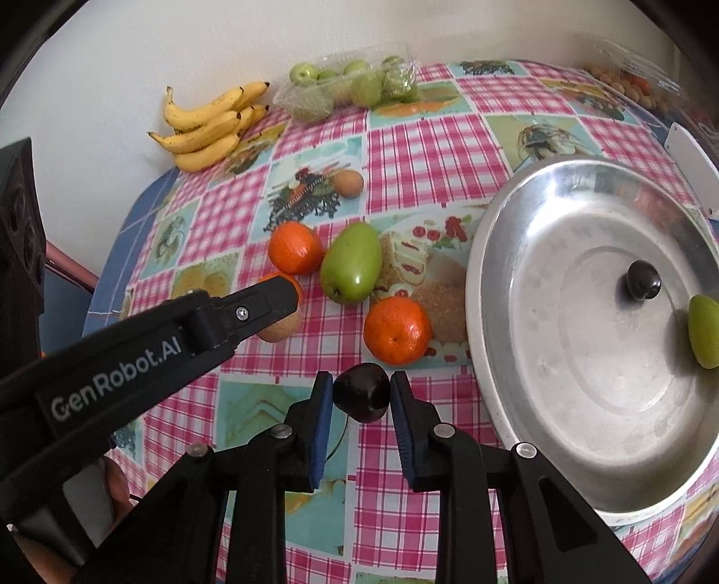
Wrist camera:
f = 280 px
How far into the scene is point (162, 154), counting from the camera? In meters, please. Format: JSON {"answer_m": 0.461}
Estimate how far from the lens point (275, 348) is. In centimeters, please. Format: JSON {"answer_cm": 19.5}
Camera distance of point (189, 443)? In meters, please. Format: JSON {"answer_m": 0.189}
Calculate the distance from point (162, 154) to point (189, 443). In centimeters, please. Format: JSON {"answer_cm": 64.7}
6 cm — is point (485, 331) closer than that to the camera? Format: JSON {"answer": false}
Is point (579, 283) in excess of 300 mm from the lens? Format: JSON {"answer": false}
